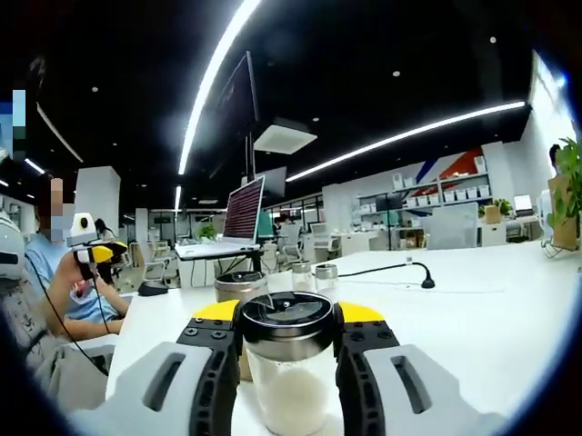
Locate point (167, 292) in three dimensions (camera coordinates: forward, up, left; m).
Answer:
(0.452, -0.224, 0.358)

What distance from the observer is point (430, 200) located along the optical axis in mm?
3837

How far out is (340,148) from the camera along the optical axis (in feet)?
12.826

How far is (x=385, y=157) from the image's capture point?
4.359 m

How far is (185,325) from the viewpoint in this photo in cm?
27.6

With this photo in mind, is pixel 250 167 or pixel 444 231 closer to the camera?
pixel 250 167

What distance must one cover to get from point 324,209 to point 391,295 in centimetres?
509.5

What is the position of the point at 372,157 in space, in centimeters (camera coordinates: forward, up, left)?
(439.2, 151.6, -212.0)

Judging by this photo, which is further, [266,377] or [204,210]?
[204,210]

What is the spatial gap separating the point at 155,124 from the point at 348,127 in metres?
3.414

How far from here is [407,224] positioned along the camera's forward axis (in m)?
4.355

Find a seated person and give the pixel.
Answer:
(81,290)

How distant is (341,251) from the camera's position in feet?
11.782

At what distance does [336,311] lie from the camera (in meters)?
0.095

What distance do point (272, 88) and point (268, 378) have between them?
2.756 m

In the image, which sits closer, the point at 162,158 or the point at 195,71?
the point at 195,71

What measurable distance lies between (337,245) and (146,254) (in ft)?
10.815

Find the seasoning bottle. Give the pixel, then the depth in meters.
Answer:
[289,363], 0.087 meters

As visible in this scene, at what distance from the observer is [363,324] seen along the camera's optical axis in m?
0.074
